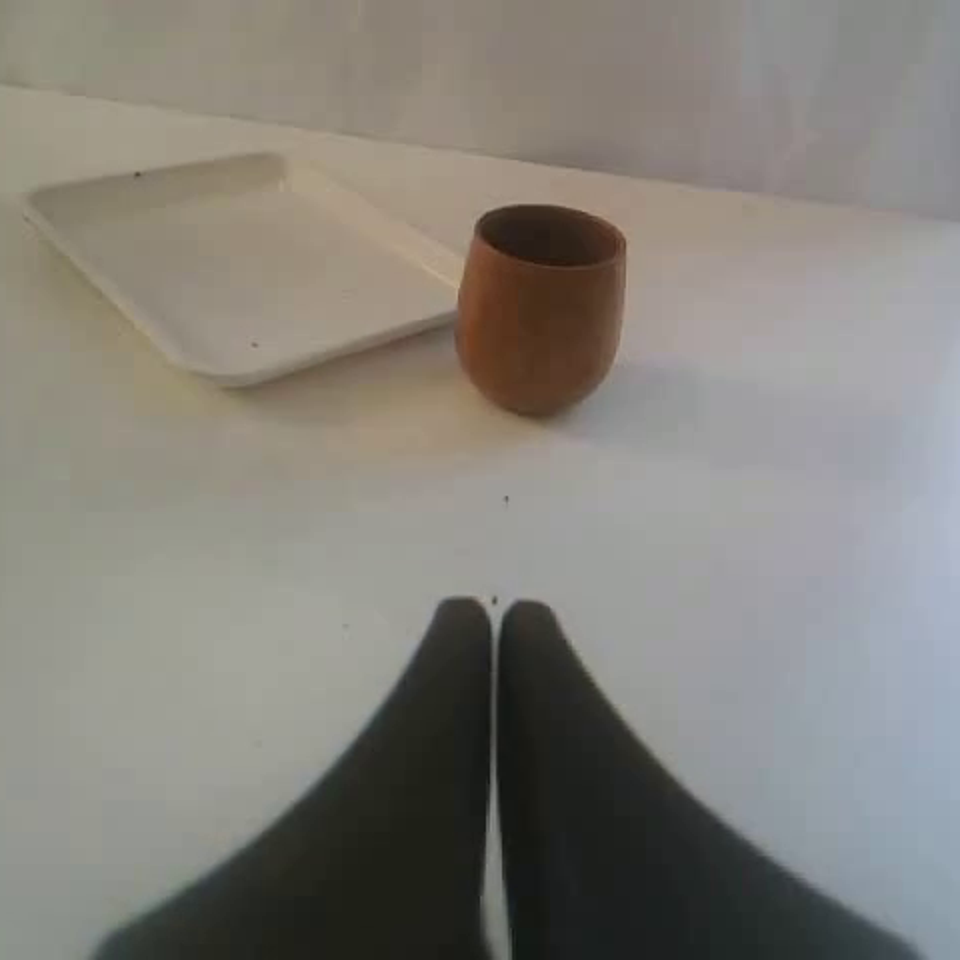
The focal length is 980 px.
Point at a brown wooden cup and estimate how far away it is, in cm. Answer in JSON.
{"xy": [541, 291], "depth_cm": 39.8}
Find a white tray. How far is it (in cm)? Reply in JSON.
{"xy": [253, 269], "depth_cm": 53.6}
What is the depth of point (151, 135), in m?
0.689
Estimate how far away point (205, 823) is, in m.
0.270
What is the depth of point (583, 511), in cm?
39.3
